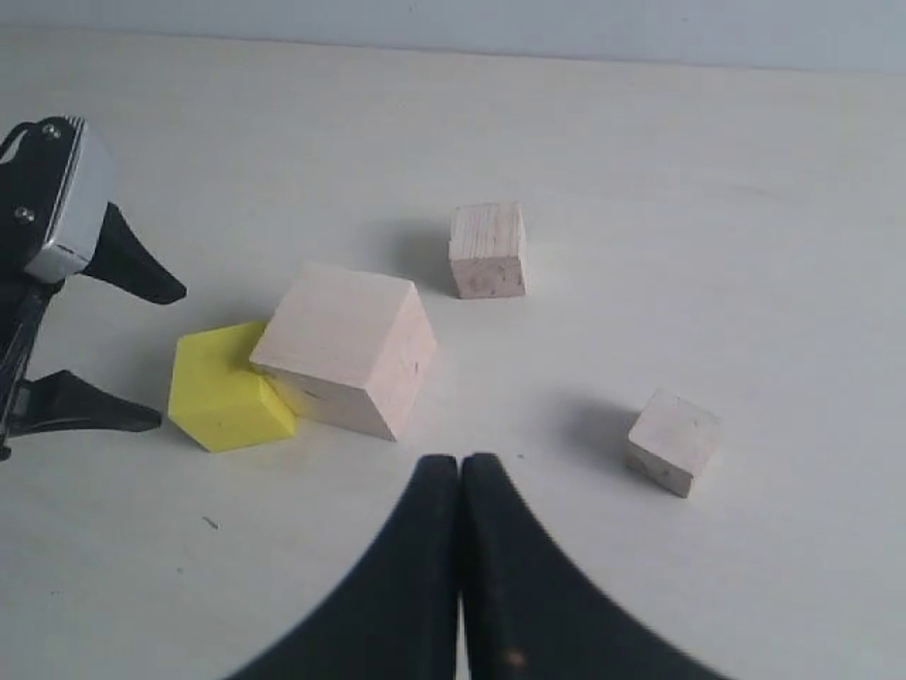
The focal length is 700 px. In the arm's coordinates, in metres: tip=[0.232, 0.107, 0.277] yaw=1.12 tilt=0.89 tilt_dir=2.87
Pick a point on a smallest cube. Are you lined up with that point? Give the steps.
Smallest cube: at (674, 438)
Going straight down, the gripper lands at: (559, 650)
Offset right in the picture ~ 0.072 m
Offset up in the picture ~ 0.102 m
Picture right, in the arm's axes = (cos(yaw), sin(yaw)) = (cos(1.12), sin(1.12)) = (0.436, 0.900)
Picture up, in the arm's axes = (-sin(yaw), cos(yaw)) = (-0.900, 0.436)
Move = offset right * picture right + offset up * picture up = 0.072 * (0.436, 0.900) + 0.102 * (-0.900, 0.436) = (-0.060, 0.109) m
Target = tip + move = (0.232, 0.107) + (-0.060, 0.109) = (0.172, 0.216) m
Distance to move = sqrt((-0.060)**2 + 0.109**2) = 0.124 m
Lined up (within 0.02 m)? 0.124 >= 0.02, so no
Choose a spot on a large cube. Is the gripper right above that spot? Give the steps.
Large cube: at (347, 346)
Going straight down, the gripper lands at: (559, 650)
Offset right in the picture ~ -0.111 m
Offset up in the picture ~ 0.158 m
Picture right, in the arm's axes = (cos(yaw), sin(yaw)) = (cos(1.12), sin(1.12)) = (0.436, 0.900)
Picture up, in the arm's axes = (-sin(yaw), cos(yaw)) = (-0.900, 0.436)
Move = offset right * picture right + offset up * picture up = -0.111 * (0.436, 0.900) + 0.158 * (-0.900, 0.436) = (-0.191, -0.031) m
Target = tip + move = (0.232, 0.107) + (-0.191, -0.031) = (0.041, 0.076) m
Distance to move = sqrt((-0.191)**2 + (-0.031)**2) = 0.193 m
Lined up (within 0.02 m)? 0.193 >= 0.02, so no
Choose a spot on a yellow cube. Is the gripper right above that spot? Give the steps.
Yellow cube: at (224, 404)
Going straight down, the gripper lands at: (559, 650)
Offset right in the picture ~ -0.194 m
Offset up in the picture ~ 0.134 m
Picture right, in the arm's axes = (cos(yaw), sin(yaw)) = (cos(1.12), sin(1.12)) = (0.436, 0.900)
Picture up, in the arm's axes = (-sin(yaw), cos(yaw)) = (-0.900, 0.436)
Move = offset right * picture right + offset up * picture up = -0.194 * (0.436, 0.900) + 0.134 * (-0.900, 0.436) = (-0.205, -0.116) m
Target = tip + move = (0.232, 0.107) + (-0.205, -0.116) = (0.027, -0.009) m
Distance to move = sqrt((-0.205)**2 + (-0.116)**2) = 0.236 m
Lined up (within 0.02 m)? 0.236 >= 0.02, so no
